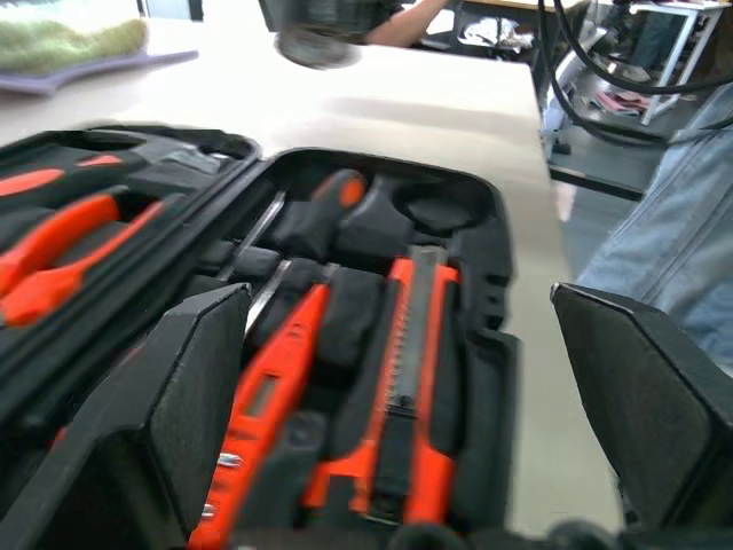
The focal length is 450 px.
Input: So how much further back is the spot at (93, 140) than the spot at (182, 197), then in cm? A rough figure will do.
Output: 6 cm.
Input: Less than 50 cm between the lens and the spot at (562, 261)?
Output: Yes.
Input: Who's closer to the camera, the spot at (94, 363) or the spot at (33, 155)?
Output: The spot at (94, 363).
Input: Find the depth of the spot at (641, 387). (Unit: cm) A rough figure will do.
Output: 7 cm.
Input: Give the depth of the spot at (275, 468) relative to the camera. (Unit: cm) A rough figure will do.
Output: 13 cm.
